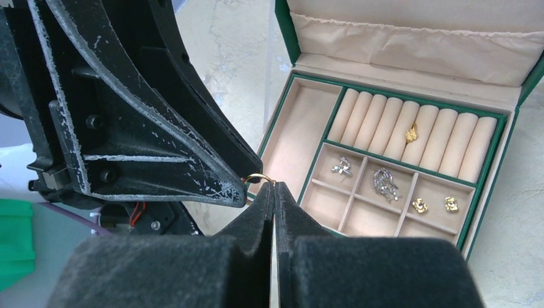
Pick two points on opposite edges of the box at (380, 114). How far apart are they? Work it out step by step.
Real size ≈ 22.4 cm
Edges: (278, 103), (511, 129)
Size in the image = √((511 - 278)² + (129 - 103)²) = 234 px
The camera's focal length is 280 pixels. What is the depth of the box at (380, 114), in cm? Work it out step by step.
Depth = focal length × real size / size in the image = 280 × 22.4 / 234 = 26.8 cm
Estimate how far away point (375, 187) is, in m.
0.281
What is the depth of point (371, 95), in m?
0.294
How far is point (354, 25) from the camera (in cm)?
26.2
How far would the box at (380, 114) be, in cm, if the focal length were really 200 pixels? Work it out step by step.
Depth = focal length × real size / size in the image = 200 × 22.4 / 234 = 19.1 cm
